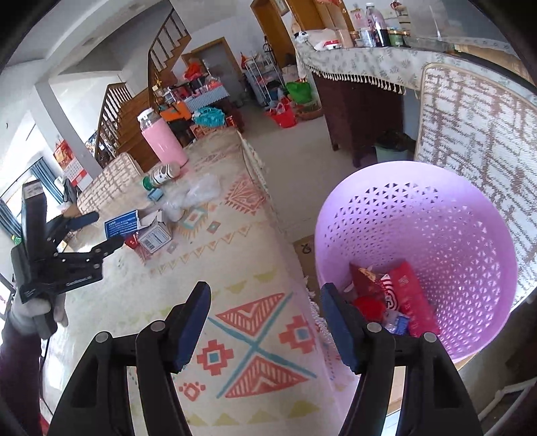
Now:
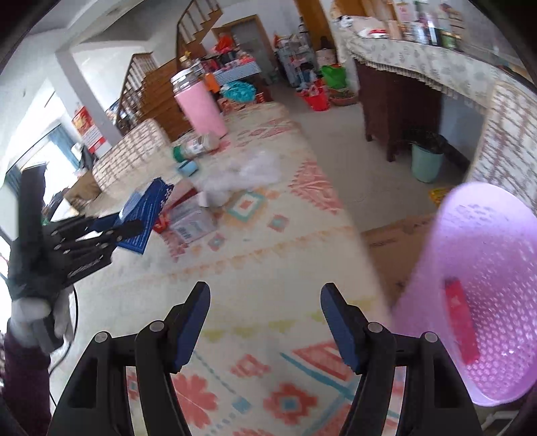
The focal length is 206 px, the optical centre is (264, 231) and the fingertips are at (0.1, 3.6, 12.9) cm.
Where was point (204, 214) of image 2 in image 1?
[162, 227]
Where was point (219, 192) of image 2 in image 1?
[174, 210]
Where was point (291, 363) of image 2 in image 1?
[215, 324]
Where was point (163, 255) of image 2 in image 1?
[136, 263]
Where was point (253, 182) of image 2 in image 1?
[199, 199]
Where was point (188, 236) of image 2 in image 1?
[152, 246]
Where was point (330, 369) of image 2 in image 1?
[242, 327]
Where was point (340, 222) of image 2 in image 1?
[256, 219]
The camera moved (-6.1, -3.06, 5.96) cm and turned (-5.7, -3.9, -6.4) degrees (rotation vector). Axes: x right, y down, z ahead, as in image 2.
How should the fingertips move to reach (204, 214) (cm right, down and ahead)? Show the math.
Same point in image 1: (162, 227)
Lens distortion: too large to triangulate
Depth by eye ≈ 22.1 cm
Right of the camera ≈ -6.7 cm
Down from the camera ≈ -1.8 cm
Offset = (right, down, depth) − fingertips = (-6.7, -1.8, 22.1) − (0.1, 3.6, 12.9) = (-6.8, -5.4, 9.2) cm
Is that point where the fingertips would close? no
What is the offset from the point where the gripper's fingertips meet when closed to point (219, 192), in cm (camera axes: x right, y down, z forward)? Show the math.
Same point in image 1: (174, 210)
Lens distortion: too large to triangulate
Depth by eye ≈ 25.0 cm
Right of the camera ≈ -5.6 cm
Down from the camera ≈ -4.8 cm
Offset = (right, down, depth) − fingertips = (-5.6, -4.8, 25.0) − (0.1, 3.6, 12.9) = (-5.7, -8.4, 12.1) cm
Is that point where the fingertips would close? no
